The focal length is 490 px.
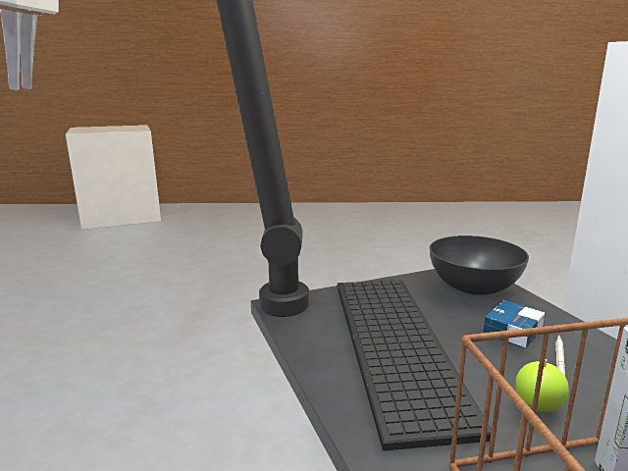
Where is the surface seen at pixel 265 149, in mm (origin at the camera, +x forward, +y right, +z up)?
(775, -75, 134)

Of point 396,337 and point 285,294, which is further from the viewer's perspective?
point 285,294

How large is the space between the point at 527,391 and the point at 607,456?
0.111 m

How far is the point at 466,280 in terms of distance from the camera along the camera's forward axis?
87.2cm

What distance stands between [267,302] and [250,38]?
0.422 meters

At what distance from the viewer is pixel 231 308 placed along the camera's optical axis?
229.7 cm

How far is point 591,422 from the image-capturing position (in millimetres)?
581

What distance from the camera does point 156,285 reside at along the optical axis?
8.397ft

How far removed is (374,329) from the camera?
772mm

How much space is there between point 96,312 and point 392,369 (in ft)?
6.414

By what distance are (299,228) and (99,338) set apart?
5.072 feet

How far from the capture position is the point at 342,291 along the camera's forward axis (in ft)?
2.988

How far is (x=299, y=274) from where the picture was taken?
8.746ft

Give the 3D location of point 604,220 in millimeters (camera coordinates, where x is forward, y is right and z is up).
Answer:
(1103, 677, 35)

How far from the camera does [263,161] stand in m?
0.781
